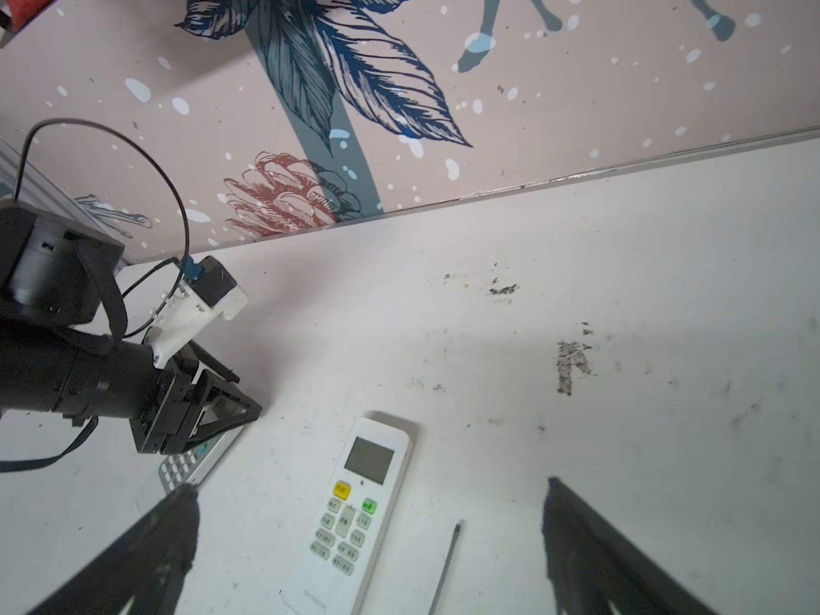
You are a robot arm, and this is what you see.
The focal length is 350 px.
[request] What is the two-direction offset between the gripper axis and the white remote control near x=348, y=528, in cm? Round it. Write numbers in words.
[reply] two centimetres left, then sixteen centimetres down
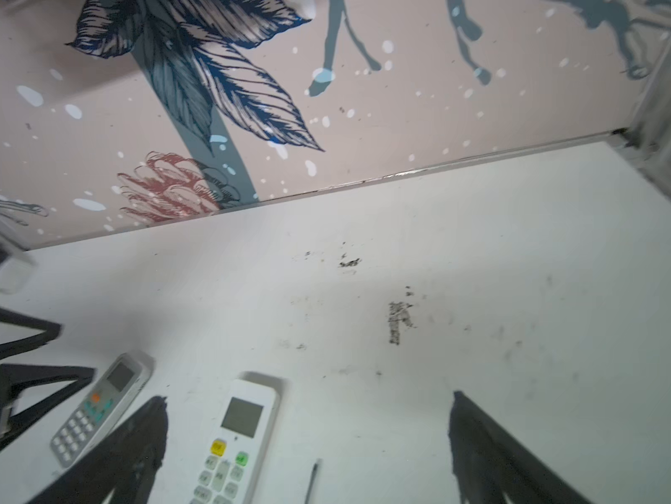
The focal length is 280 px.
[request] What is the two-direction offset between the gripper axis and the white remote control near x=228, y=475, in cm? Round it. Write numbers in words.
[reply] seven centimetres left, then eighteen centimetres down
